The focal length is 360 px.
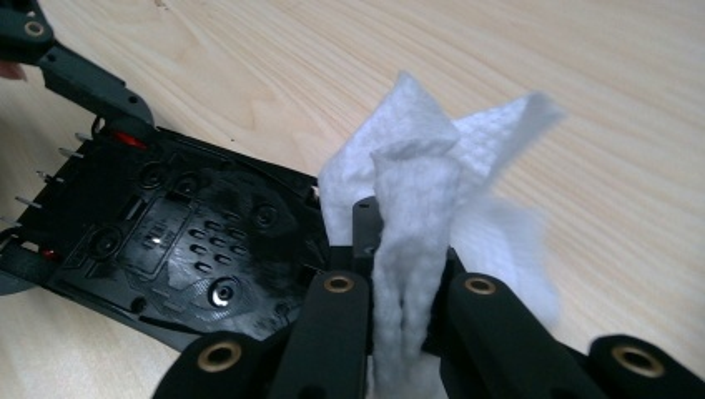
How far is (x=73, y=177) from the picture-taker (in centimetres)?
12.9

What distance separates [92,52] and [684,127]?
34.6 centimetres

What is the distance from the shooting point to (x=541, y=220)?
0.157 m

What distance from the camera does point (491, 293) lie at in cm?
6.8

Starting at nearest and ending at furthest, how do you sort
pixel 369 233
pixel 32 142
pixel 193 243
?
pixel 369 233, pixel 193 243, pixel 32 142

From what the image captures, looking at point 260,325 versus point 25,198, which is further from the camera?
point 25,198

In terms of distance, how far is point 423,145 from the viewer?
8.9cm

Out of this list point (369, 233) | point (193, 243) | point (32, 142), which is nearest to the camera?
point (369, 233)

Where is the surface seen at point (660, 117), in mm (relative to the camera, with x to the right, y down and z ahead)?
(166, -45, 192)

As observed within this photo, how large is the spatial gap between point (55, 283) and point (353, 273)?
0.332 ft

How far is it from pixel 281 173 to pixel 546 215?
0.118m

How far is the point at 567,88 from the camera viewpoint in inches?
8.05

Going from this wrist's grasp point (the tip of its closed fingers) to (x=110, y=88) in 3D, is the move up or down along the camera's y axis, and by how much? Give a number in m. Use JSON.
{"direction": "up", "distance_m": 0.050}

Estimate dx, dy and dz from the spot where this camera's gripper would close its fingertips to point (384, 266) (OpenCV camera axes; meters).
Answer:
(-0.002, 0.006, -0.035)

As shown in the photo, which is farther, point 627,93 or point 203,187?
point 627,93

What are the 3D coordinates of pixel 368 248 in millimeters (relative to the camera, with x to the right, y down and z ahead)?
(4, 11, 81)

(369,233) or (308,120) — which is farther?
(308,120)

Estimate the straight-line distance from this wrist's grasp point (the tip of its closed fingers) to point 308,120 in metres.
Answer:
0.100

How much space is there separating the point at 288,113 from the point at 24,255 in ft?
0.410

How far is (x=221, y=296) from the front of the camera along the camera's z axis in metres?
0.096

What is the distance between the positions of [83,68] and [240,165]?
6.8cm

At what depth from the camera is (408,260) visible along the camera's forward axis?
0.254ft

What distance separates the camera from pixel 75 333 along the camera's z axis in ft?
0.435

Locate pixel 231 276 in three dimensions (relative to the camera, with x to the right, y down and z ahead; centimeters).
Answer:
(-3.3, 2.1, 10.0)

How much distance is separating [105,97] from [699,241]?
243mm

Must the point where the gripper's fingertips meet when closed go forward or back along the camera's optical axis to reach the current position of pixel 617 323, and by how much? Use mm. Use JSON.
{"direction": "forward", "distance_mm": 21}

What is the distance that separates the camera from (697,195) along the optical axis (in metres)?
0.164
